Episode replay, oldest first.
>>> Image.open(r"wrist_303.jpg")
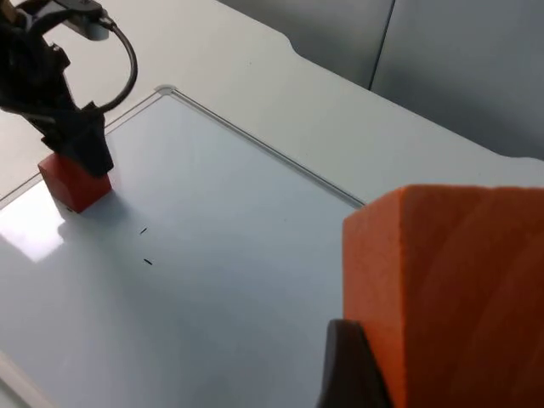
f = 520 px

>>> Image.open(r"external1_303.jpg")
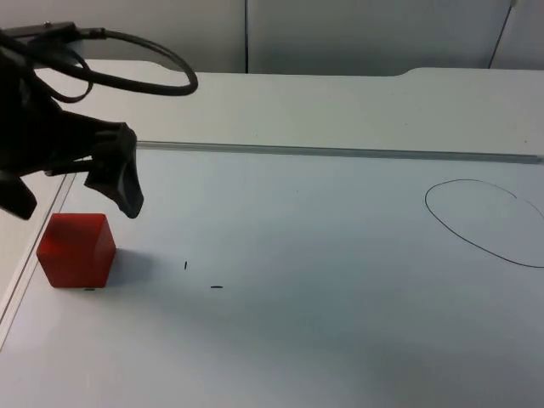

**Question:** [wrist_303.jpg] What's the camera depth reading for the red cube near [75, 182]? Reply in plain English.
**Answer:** 22.0 inches or so.

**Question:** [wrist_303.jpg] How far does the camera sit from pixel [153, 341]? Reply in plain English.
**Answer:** It's about 19.9 inches away.

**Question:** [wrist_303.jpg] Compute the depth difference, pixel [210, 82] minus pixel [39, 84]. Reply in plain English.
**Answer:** It's 12.3 inches farther away.

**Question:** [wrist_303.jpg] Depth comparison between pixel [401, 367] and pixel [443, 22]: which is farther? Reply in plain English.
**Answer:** Pixel [443, 22], I'd say.

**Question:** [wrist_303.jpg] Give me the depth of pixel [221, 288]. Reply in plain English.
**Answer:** I'd estimate 21.5 inches.

